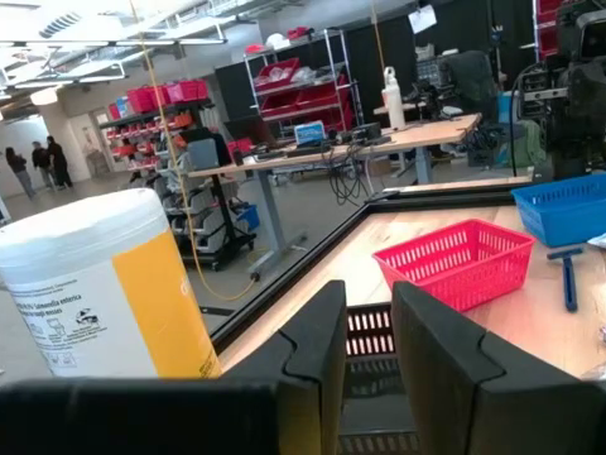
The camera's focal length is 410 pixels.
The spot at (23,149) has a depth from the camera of 449.7 centimeters.
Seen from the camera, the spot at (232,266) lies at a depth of 316.2 centimeters.
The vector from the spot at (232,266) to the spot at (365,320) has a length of 283.5 centimeters.
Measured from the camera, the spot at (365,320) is 39.6 centimeters away.
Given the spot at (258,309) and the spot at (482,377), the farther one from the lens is the spot at (258,309).
